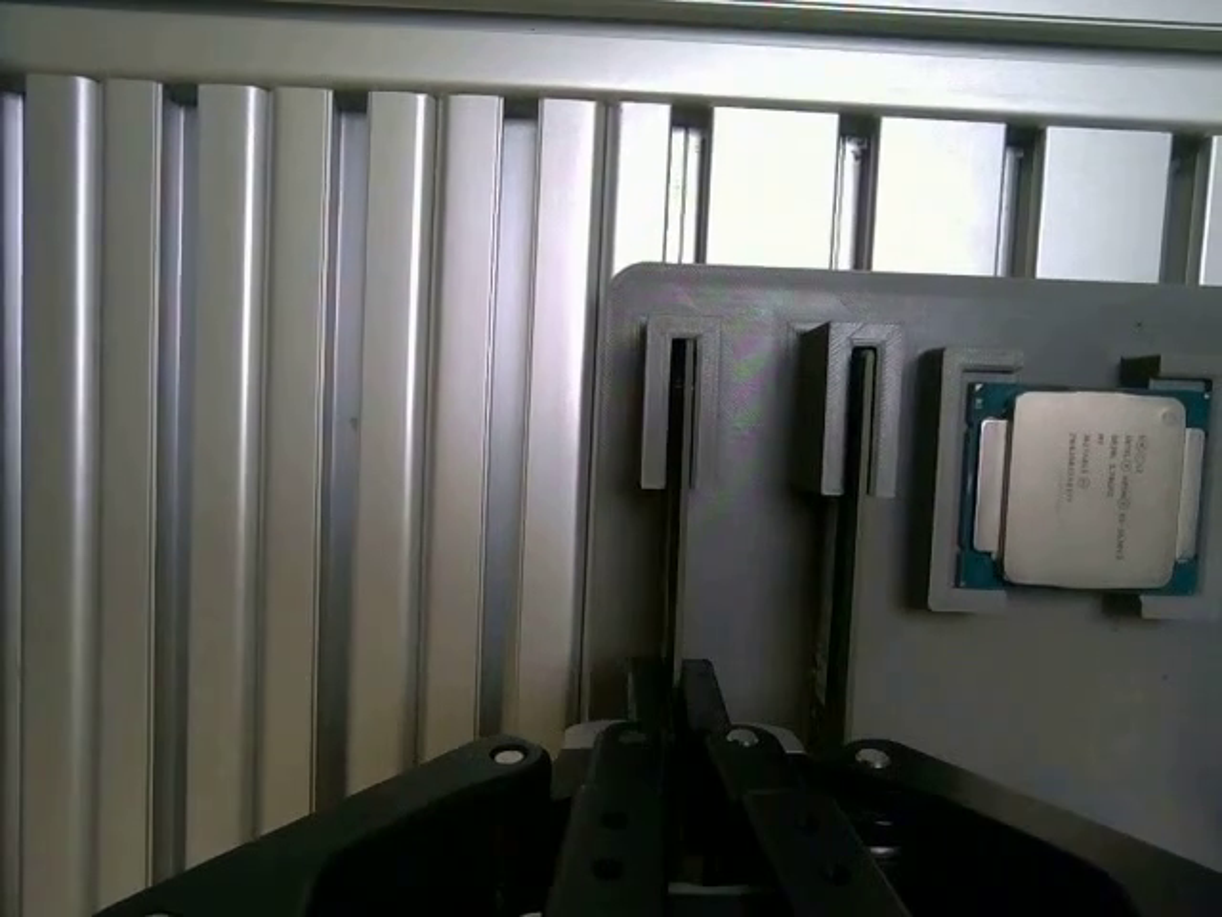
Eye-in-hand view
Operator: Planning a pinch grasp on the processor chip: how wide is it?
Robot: approximately 3.9 centimetres
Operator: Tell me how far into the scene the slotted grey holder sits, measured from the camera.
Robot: approximately 17.4 centimetres
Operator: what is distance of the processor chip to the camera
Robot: approximately 15.9 centimetres
